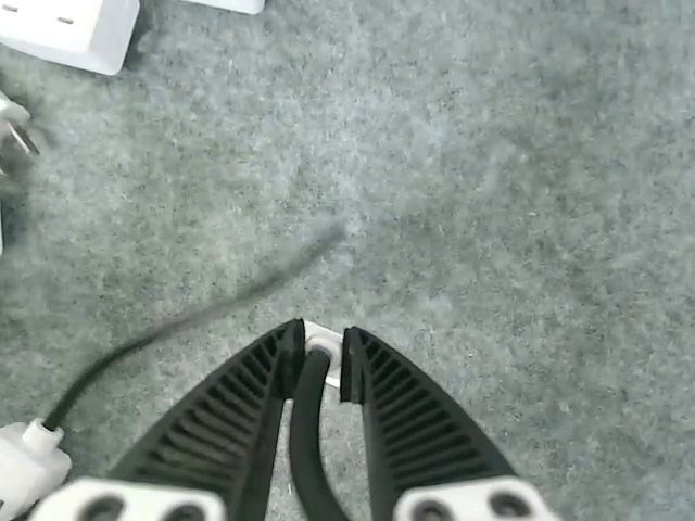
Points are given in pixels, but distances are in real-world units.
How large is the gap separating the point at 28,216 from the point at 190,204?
0.060 m

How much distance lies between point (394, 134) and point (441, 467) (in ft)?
0.424

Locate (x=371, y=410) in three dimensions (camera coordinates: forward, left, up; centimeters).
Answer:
(9.9, -0.3, -3.0)

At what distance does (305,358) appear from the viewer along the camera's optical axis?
0.409 ft

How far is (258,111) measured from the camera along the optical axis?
0.599ft

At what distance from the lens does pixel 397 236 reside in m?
0.184

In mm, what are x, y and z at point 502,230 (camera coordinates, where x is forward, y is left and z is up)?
(184, -54, 11)

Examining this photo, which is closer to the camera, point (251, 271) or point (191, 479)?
point (191, 479)

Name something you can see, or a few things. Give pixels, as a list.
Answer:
- black cord (303,422)

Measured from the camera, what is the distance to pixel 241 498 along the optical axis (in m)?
0.078

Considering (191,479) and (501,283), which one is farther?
(501,283)

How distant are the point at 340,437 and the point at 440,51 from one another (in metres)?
0.150

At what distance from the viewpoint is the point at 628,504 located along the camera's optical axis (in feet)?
0.615

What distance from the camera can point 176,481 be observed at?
7.8 cm

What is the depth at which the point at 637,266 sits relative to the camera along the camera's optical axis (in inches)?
7.28

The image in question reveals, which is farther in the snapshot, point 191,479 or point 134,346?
point 134,346

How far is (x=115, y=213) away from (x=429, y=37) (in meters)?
0.134

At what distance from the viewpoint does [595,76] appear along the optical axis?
0.183 metres
